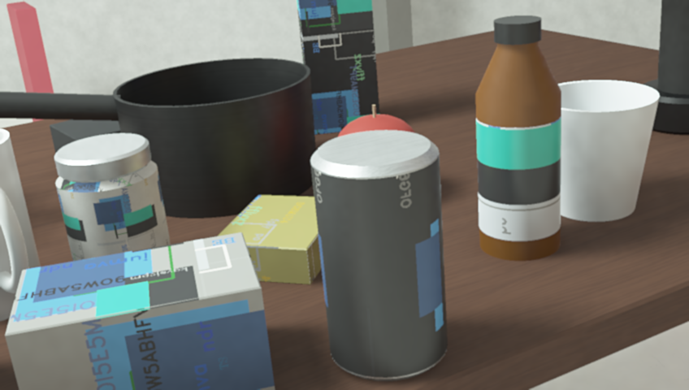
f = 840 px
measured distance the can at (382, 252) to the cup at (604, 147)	24.3 centimetres
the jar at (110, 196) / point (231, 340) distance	16.9 centimetres
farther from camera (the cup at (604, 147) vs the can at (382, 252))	The cup
